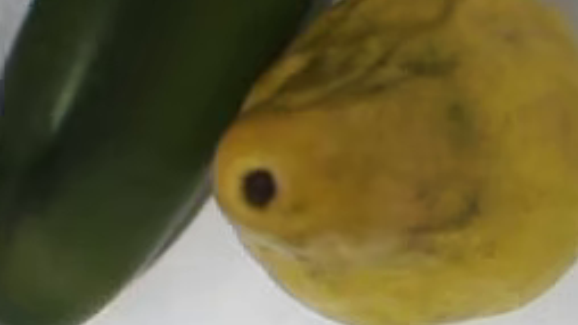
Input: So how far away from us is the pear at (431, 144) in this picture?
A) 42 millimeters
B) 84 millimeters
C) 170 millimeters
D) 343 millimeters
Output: C)
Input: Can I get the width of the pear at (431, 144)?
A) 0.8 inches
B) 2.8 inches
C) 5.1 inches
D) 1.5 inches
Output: B)
